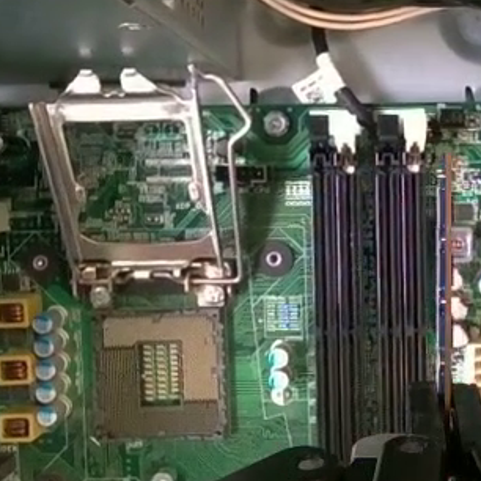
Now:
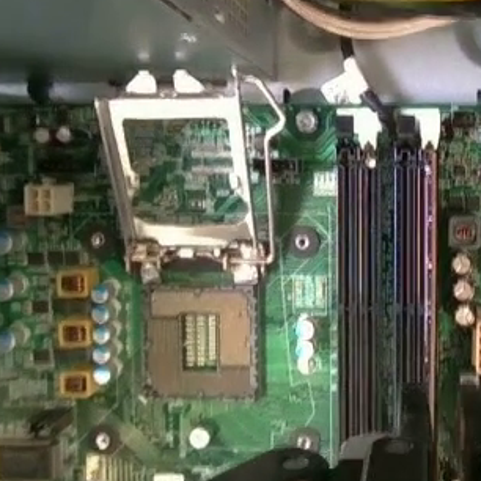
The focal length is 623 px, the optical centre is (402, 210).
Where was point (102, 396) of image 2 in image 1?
[49, 439]
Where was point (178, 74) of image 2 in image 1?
[126, 72]
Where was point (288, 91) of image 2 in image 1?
[255, 91]
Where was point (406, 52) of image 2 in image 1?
[385, 46]
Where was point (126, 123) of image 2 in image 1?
[68, 127]
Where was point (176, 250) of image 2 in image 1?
[131, 271]
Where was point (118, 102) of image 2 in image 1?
[58, 104]
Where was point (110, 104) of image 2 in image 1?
[48, 106]
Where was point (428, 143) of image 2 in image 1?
[413, 145]
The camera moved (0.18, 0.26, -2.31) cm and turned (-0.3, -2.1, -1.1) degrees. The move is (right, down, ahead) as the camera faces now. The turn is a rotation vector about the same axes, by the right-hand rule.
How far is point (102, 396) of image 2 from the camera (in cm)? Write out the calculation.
Same point in image 1: (49, 439)
Lens distortion: small
Without the rotation = (49, 439) rotated by (0.3, 2.1, 1.1) degrees = (75, 424)
Parallax in y = 424 − 396 = 28 px
Pixels from centre = 424 − 210 = 214 px
Depth = (focal length × move down − pixels from centre × move ahead) / parallax = (623 × 0.26 − 214 × (-2.31)) / 28 = (161.98 − (-494.34)) / 28 = 656.32 / 28 = 23.4 cm
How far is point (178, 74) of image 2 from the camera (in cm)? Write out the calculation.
Same point in image 1: (126, 72)
Lens distortion: small
Without the rotation = (126, 72) rotated by (0.3, 2.1, 1.1) degrees = (155, 66)
Parallax in x = 155 − 178 = -23 px
Pixels from centre = 155 − 402 = -247 px
Depth = (focal length × move right − pixels from centre × move ahead) / parallax = (623 × 0.18 − (-247) × (-2.31)) / (-23) = (112.14 − 570.57) / (-23) = -458.43 / (-23) = 19.9 cm
